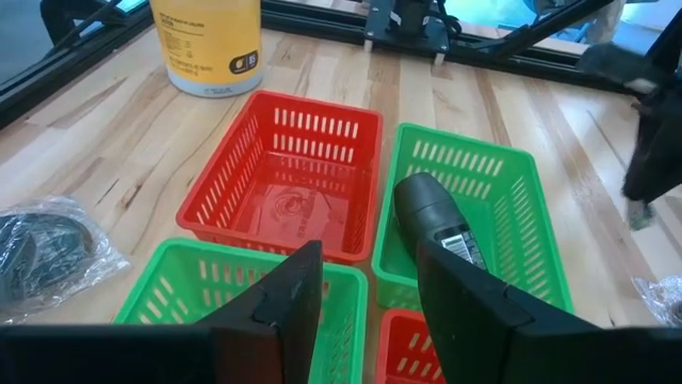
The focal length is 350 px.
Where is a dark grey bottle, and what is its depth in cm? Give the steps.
Pixel: (433, 213)
Edges: (403, 243), (462, 214)
Span in the image = √((462 - 403)² + (243 - 214)²) = 66 px
Actual span ≈ 4.7 cm
Distance from the camera = focal length × actual span / span in the image = 350 × 4.7 / 66 = 24.9 cm
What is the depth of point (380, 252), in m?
0.20
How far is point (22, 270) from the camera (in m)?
0.20
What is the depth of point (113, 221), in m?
0.26
